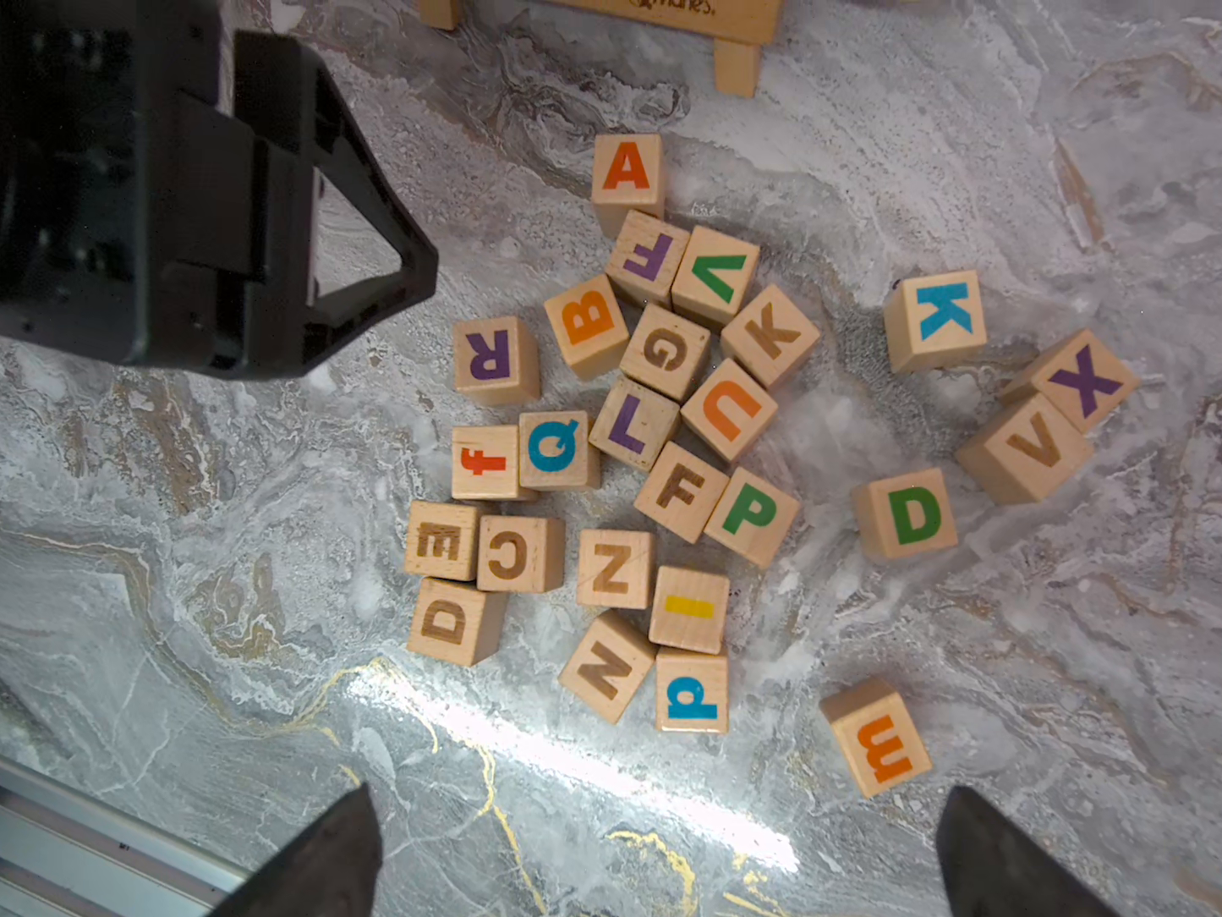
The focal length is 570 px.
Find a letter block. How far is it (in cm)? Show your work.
Pixel: (664, 351)
Edge pixels: (632, 336), (701, 370)
Apparent span = √((701 - 632)² + (370 - 336)²) = 77 px
Actual span ≈ 3.2 cm
Depth = focal length · actual span / apparent span = 570 · 3.2 / 77 = 23.7 cm
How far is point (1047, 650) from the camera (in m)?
0.246
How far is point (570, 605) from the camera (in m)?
0.267
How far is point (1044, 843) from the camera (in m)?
0.241
